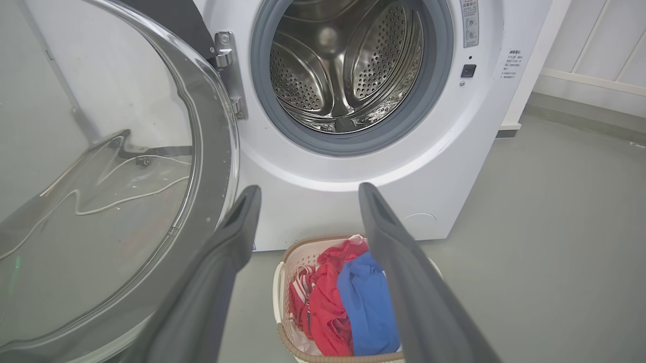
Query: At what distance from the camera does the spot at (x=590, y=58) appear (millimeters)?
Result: 1348 mm.
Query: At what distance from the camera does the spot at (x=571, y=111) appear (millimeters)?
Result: 1399 mm.
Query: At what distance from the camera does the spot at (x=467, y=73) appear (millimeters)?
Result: 433 mm.
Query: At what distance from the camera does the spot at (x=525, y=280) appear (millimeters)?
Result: 619 mm.
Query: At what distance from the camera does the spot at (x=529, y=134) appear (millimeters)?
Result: 1234 mm.
